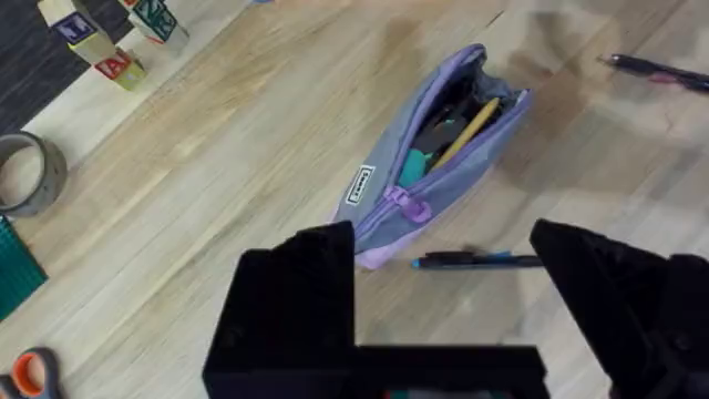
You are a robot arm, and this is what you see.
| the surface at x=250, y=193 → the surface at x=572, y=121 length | 34.6 cm |
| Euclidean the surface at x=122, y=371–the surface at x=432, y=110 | 41.0 cm |
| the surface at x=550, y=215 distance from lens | 40.1 cm |
